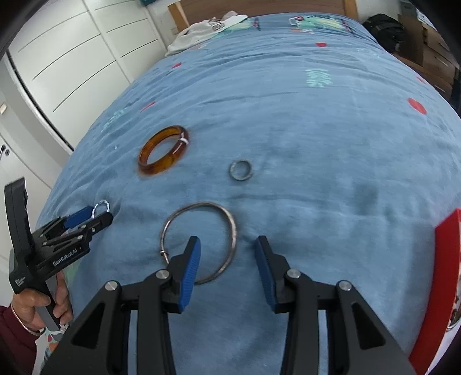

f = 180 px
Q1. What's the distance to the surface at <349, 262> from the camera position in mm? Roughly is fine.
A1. That's 90 millimeters.

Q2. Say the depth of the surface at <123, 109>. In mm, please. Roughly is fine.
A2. 426 millimeters, roughly.

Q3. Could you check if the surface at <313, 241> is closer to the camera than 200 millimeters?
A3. yes

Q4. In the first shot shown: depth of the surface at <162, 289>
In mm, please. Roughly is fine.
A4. Estimated at 69 millimeters.

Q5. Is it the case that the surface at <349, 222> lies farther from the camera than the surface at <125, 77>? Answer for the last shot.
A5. no

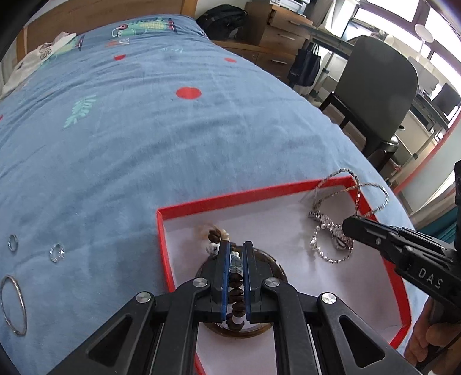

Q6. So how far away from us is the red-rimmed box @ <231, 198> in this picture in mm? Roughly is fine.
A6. Depth: 137 millimeters.

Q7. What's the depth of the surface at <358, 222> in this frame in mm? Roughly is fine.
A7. 125 millimeters or so.

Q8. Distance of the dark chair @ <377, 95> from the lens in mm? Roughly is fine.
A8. 565 millimeters.

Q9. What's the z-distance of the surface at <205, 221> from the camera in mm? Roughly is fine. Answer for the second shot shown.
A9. Roughly 143 millimeters from the viewpoint.

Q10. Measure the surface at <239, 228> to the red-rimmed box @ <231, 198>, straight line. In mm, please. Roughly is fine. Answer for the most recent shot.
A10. Around 33 millimeters.

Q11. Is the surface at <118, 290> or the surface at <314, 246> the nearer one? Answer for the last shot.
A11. The surface at <118, 290> is closer.

